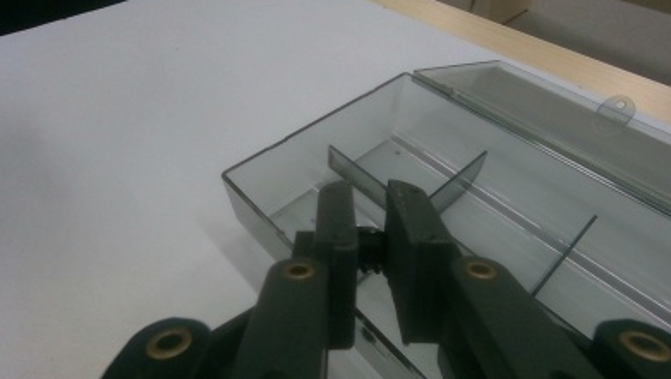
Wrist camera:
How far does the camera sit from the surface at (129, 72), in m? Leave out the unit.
0.300

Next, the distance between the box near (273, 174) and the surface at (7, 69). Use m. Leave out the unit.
0.287

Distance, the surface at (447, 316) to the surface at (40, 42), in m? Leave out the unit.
0.424

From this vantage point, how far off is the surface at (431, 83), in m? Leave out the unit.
0.212

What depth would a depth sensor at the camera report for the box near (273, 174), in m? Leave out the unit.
0.183

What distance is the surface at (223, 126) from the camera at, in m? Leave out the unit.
0.254

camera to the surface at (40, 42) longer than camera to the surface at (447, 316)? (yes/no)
yes

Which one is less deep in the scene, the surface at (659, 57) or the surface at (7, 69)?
surface at (7, 69)

